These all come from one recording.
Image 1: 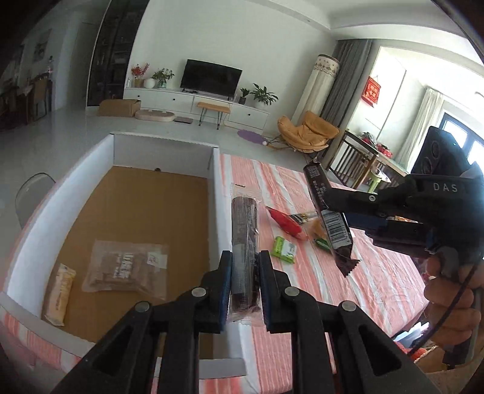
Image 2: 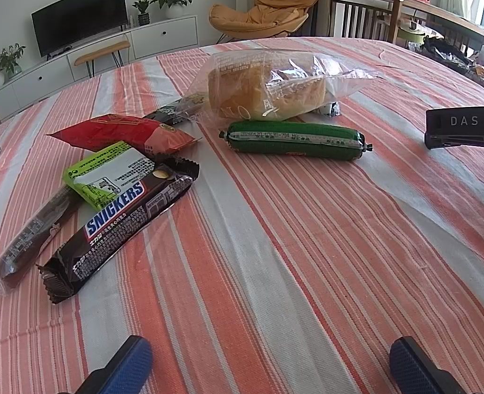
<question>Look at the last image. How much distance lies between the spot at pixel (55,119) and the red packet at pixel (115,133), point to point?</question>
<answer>0.22 meters</answer>
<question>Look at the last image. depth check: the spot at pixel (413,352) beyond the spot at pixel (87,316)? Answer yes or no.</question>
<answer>no</answer>
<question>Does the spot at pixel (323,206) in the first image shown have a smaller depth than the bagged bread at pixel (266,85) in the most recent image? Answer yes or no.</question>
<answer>yes</answer>
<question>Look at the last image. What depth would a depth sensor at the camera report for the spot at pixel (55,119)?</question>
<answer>0.34 meters</answer>
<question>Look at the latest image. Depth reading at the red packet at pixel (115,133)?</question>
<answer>0.21 meters</answer>
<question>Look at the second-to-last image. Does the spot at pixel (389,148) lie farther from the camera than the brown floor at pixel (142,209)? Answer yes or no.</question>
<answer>yes</answer>
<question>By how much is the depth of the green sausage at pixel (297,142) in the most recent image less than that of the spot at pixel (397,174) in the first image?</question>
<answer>2.23 meters</answer>
